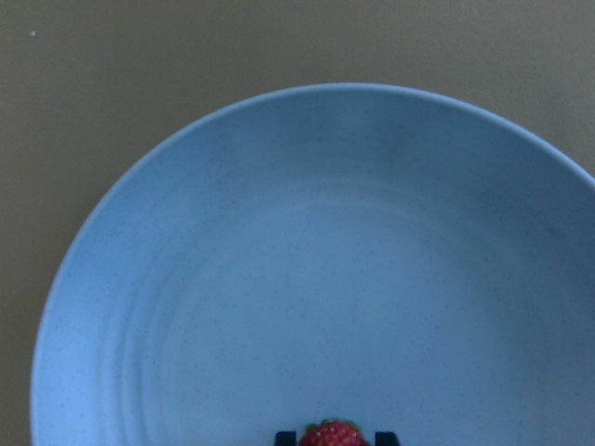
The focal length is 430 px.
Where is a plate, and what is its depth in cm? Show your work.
Location: (324, 278)
Opposite edges: (312, 85), (312, 426)
Span in the image = 426 − 85 = 341 px
True span ≈ 12.9 cm
Distance from the camera = focal length × true span / span in the image = 430 × 12.9 / 341 = 16.3 cm
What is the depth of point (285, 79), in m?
0.181
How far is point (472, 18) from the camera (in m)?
0.169
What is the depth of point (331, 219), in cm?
17.0
